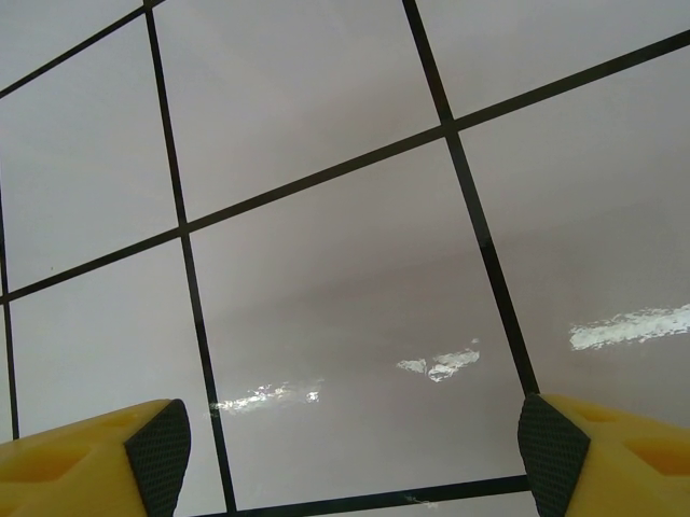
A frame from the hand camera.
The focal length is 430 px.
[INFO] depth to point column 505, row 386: 11.4cm
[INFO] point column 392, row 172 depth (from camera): 13.2cm
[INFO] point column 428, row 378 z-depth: 12.1cm
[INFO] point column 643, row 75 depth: 11.1cm
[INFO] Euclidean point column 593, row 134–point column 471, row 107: 3.4cm
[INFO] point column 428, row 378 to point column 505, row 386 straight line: 2.1cm
